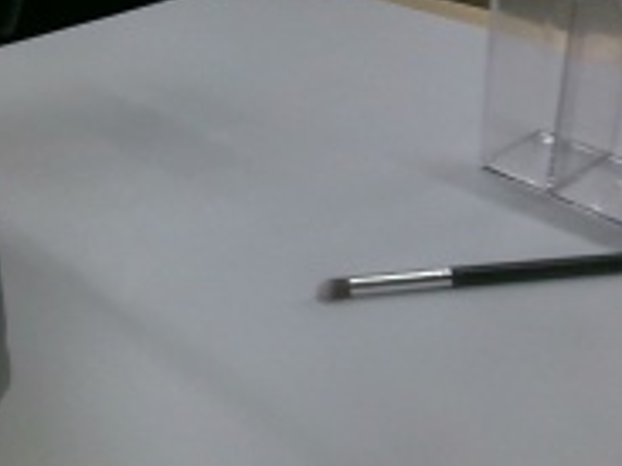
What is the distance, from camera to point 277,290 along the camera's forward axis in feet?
0.989

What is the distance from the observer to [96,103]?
462 mm

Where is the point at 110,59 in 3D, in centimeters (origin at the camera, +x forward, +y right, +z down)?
(52.6, -14.5, -12.6)

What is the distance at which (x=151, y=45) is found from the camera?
1.804 feet

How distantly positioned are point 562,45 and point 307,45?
25.5 cm

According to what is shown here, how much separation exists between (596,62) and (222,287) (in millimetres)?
179

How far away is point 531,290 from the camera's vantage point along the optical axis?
0.295m

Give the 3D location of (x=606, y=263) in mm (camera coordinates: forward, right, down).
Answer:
(300, 119, 12)

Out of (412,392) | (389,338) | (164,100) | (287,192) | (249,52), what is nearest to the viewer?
(412,392)

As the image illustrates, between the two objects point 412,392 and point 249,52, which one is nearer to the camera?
point 412,392

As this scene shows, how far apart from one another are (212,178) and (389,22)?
258 mm

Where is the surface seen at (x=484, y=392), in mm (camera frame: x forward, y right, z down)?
(252, 58, 53)

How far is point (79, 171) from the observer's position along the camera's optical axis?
391 millimetres

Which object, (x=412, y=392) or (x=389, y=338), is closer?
(x=412, y=392)

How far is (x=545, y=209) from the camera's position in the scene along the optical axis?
1.122ft

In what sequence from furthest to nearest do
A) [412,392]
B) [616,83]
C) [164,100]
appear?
[164,100], [616,83], [412,392]

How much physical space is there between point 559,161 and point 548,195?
0.068 feet

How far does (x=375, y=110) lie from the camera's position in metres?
0.439

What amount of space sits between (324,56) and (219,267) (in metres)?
0.248

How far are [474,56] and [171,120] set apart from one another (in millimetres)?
212

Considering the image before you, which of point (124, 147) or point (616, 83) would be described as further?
point (124, 147)

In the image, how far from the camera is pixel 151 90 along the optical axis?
476 mm

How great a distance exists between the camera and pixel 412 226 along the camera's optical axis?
0.336 m
